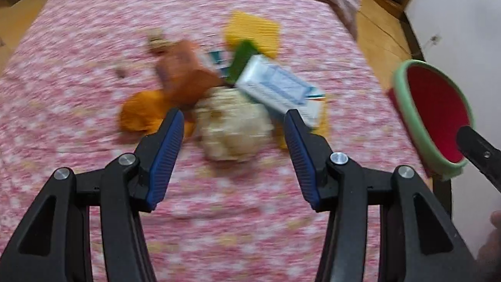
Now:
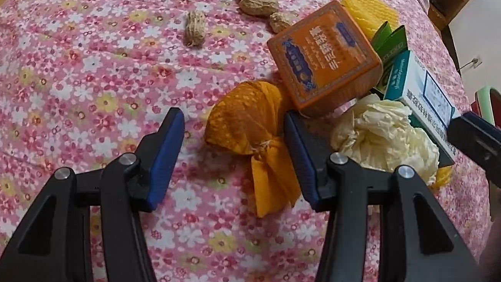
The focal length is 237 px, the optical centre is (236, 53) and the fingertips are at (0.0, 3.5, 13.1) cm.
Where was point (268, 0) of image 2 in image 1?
[165, 41]
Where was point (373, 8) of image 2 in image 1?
[251, 27]
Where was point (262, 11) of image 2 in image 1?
[162, 49]
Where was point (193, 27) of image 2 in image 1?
[119, 66]
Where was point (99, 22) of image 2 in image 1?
[70, 70]
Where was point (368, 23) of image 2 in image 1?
[241, 40]
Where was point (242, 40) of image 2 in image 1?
[149, 68]
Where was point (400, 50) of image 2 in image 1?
[250, 55]
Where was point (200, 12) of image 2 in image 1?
[125, 56]
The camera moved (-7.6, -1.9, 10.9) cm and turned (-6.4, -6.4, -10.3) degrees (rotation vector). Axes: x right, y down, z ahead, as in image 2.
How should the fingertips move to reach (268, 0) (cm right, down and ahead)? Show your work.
Match in image 1: (165, 41)
Lens distortion: too large to triangulate
Depth by eye ~ 18.2 cm
Right of the camera = (x - centre x) * depth / focal length = (268 - 236) * 18.2 / 237 = 2.5 cm
Down from the camera = (y - centre y) * depth / focal length = (0 - 53) * 18.2 / 237 = -4.1 cm
Offset = (right, down, depth) - fingertips = (2.5, -4.1, 18.2) - (0.0, 3.5, 13.1) = (2.5, -7.6, 5.1) cm
Is that point where the fingertips would close? no
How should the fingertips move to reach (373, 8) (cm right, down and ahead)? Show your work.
Match in image 1: (251, 27)
Lens distortion: too large to triangulate
Depth by eye ~ 22.3 cm
Right of the camera ~ 14.8 cm
Down from the camera ~ -4.8 cm
Offset = (right, down, depth) - fingertips = (14.8, -4.8, 22.3) - (0.0, 3.5, 13.1) = (14.8, -8.3, 9.2) cm
Is that point where the fingertips would close? no
